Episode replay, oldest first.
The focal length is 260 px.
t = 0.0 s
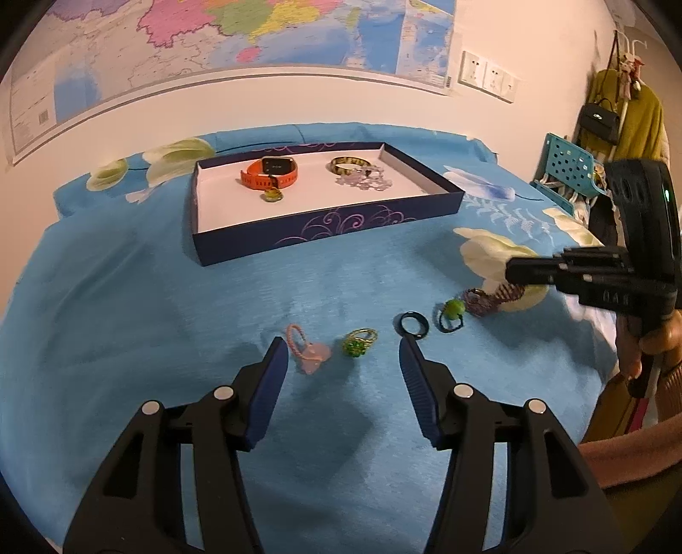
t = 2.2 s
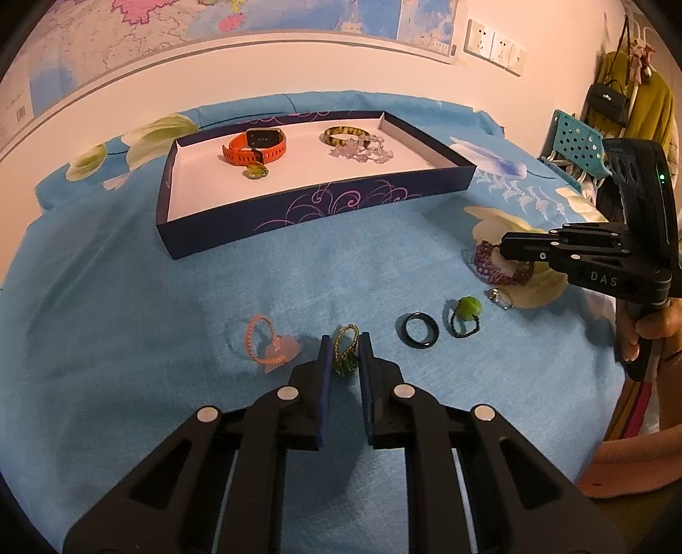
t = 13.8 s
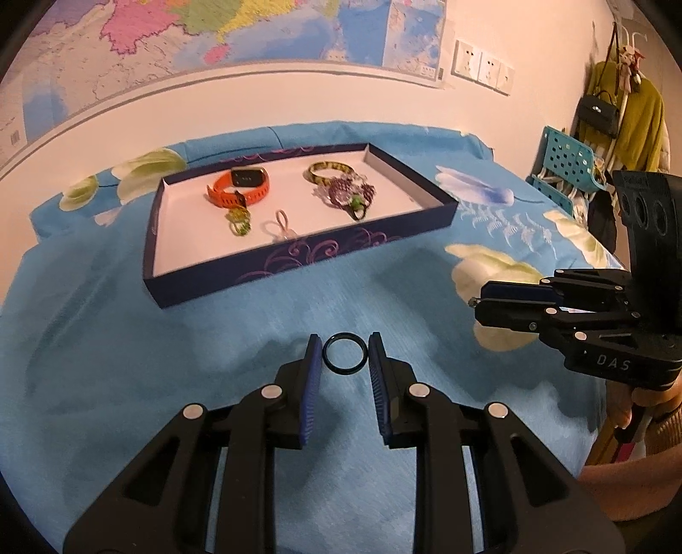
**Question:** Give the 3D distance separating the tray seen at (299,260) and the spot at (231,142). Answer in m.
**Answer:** 0.264 m

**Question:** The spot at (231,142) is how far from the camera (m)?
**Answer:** 0.333 m

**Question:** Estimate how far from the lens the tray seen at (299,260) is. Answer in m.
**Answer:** 0.203 m

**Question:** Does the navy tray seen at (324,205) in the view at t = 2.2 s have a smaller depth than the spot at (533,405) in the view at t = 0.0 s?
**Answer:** No

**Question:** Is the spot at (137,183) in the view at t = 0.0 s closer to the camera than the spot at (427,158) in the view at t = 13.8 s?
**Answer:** Yes

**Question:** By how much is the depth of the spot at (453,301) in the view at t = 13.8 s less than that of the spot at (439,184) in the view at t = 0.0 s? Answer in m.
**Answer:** 0.123 m

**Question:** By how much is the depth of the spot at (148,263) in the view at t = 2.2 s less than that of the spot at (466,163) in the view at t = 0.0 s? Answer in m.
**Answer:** 0.340 m

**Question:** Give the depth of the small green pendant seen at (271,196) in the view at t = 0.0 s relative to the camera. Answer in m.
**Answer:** 0.270 m

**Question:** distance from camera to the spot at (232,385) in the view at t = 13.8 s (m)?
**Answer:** 0.135 m

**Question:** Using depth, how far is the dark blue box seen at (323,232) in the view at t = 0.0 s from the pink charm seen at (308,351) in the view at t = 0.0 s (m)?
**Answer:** 0.115 m

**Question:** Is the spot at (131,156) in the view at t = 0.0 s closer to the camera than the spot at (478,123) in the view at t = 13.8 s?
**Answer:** Yes

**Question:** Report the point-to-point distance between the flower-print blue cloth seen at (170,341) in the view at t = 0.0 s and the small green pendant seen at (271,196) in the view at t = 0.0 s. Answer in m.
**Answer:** 0.185 m

